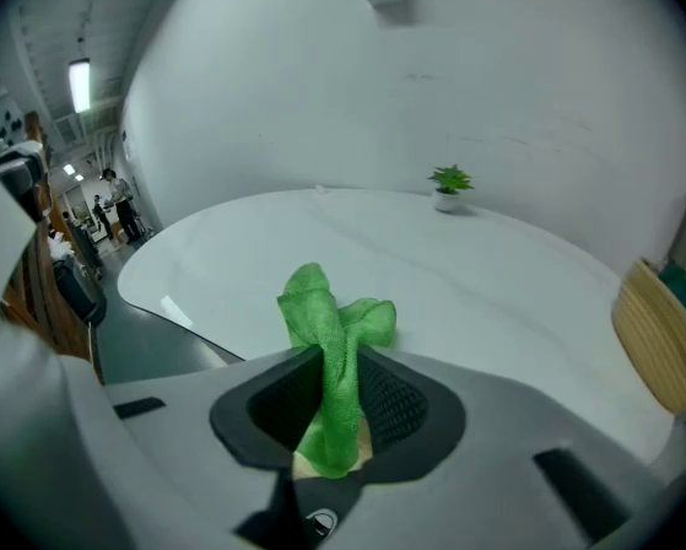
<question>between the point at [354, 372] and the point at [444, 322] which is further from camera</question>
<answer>point at [444, 322]</answer>
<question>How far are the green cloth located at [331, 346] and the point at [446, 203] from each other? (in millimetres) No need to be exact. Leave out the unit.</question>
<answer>386</answer>
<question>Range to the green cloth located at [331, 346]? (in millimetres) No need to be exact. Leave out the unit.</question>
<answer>110</answer>
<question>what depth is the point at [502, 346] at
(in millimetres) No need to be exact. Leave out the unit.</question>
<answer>141</answer>
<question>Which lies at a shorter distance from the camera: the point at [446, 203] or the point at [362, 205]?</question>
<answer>point at [446, 203]</answer>
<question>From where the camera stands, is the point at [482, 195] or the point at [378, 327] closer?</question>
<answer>point at [378, 327]</answer>
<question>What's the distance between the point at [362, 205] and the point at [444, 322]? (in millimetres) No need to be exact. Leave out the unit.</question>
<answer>337</answer>
